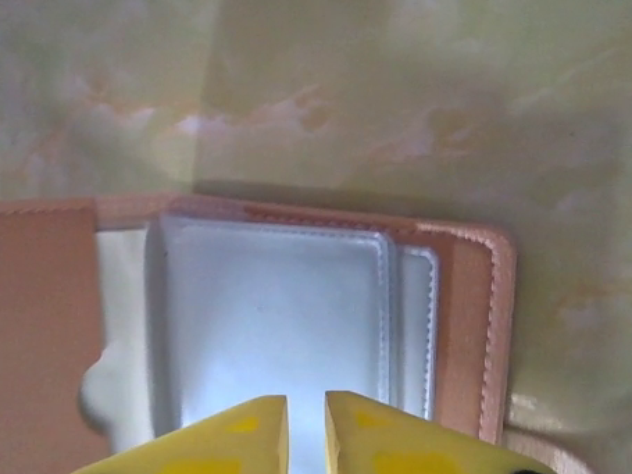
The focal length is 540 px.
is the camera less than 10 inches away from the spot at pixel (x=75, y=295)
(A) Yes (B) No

A

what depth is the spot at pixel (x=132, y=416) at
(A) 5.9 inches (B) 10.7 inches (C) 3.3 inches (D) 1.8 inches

A

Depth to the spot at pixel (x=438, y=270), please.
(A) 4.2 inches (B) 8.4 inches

A

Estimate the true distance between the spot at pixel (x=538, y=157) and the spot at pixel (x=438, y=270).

1.1 inches

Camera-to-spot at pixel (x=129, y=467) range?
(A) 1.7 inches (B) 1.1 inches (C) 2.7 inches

C

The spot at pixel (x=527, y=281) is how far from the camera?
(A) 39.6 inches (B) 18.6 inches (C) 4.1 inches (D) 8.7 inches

C

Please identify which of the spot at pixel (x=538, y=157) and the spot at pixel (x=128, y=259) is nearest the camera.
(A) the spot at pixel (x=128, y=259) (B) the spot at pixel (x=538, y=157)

B

